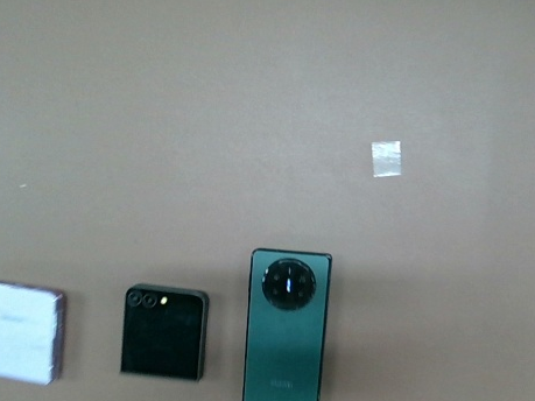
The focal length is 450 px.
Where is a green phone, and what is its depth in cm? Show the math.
Location: (287, 333)
Edges: (248, 330), (323, 337)
Apparent size = sqrt((323 - 248)**2 + (337 - 330)**2) = 75 px
Actual size ~ 6.7 cm
Distance from the camera = focal length * actual size / apparent size = 450 * 6.7 / 75 = 40.2 cm
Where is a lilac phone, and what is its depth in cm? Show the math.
Location: (16, 331)
Edges: (13, 379), (20, 284)
Apparent size = sqrt((20 - 13)**2 + (379 - 284)**2) = 95 px
Actual size ~ 9.0 cm
Distance from the camera = focal length * actual size / apparent size = 450 * 9.0 / 95 = 42.6 cm
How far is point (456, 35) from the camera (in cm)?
38.5
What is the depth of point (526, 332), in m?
0.421
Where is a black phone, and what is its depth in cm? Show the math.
Location: (162, 331)
Edges: (160, 377), (169, 288)
Apparent size = sqrt((169 - 160)**2 + (377 - 288)**2) = 89 px
Actual size ~ 8.5 cm
Distance from the camera = focal length * actual size / apparent size = 450 * 8.5 / 89 = 43.0 cm
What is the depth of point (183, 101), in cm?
39.3
